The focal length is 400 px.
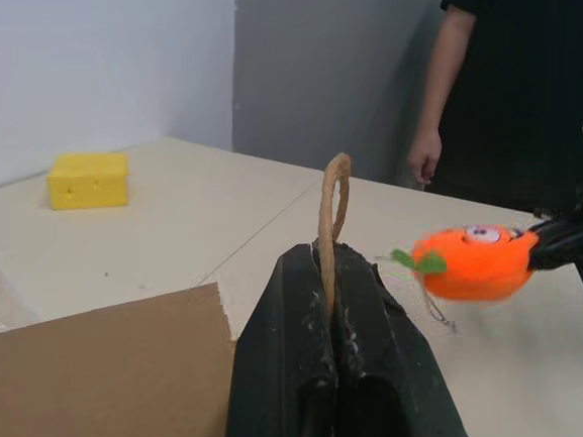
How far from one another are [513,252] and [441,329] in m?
0.147

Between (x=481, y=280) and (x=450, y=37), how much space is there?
76.2 cm

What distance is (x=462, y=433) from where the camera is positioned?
55 mm

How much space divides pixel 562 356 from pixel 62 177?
0.615 metres

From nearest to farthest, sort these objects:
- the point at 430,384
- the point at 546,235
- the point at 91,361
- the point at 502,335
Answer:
1. the point at 430,384
2. the point at 91,361
3. the point at 546,235
4. the point at 502,335

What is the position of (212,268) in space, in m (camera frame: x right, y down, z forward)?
(-0.087, 0.056, 0.444)

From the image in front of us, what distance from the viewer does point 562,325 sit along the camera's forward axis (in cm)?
40.3

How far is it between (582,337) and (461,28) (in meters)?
0.694

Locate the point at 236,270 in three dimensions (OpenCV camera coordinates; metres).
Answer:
(-0.060, 0.058, 0.443)

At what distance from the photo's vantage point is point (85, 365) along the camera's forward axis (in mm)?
103

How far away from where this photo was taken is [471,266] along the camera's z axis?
0.258 m

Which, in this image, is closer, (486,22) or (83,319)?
(83,319)

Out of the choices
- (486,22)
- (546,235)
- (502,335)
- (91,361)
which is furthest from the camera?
(486,22)

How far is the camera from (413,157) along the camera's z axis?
0.902 meters

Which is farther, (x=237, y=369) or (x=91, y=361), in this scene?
(x=91, y=361)

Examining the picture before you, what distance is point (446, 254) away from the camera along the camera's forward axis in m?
0.268

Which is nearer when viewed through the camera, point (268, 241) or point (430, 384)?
point (430, 384)

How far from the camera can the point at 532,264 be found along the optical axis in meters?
0.260

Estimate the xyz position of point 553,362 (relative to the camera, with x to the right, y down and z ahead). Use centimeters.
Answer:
(23.3, 12.9, 35.3)

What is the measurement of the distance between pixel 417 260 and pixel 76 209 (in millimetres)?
469

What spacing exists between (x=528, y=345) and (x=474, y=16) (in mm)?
735

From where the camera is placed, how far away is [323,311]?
65 mm

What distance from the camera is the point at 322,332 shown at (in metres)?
0.061
